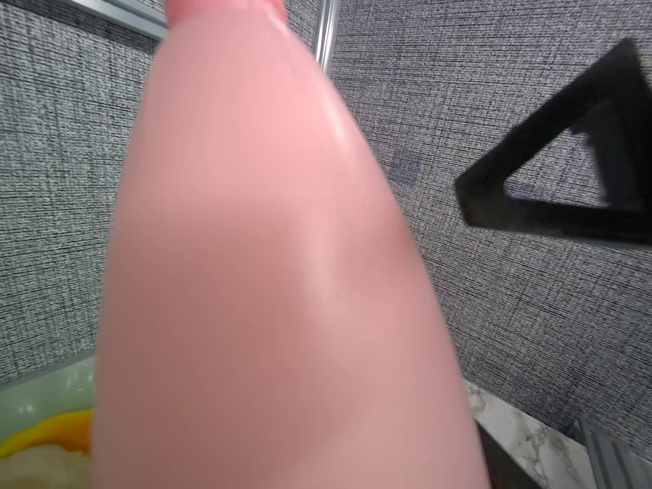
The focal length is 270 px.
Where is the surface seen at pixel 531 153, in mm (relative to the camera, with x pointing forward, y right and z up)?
(82, 60, 25)

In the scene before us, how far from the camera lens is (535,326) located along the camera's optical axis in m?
0.534

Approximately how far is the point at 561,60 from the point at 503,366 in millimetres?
534

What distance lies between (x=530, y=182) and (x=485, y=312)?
9.93 inches

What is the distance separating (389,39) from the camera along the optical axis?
1.933ft

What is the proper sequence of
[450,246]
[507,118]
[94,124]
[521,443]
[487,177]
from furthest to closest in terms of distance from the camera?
[450,246] → [507,118] → [521,443] → [94,124] → [487,177]

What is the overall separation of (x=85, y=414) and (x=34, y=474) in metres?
0.080

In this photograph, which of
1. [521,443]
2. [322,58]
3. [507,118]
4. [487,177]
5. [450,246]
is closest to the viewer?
[487,177]

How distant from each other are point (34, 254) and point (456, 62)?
29.46 inches

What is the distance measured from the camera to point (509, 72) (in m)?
0.494

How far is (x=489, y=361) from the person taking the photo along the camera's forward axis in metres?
0.587

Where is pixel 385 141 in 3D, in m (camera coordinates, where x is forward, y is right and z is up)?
(0.628, 0.136, 0.219)

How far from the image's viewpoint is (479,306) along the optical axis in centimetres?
58.0

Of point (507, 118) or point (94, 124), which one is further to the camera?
point (507, 118)

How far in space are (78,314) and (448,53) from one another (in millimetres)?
783

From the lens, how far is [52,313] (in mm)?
391

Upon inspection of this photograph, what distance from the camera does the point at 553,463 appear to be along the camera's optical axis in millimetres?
422

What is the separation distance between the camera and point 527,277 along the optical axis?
0.528 metres

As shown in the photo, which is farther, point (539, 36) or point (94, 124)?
point (539, 36)

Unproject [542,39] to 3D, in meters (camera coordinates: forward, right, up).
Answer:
(0.466, 0.360, 0.320)

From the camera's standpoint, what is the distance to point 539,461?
0.421m

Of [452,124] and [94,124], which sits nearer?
[94,124]

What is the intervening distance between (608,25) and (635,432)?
0.632 m
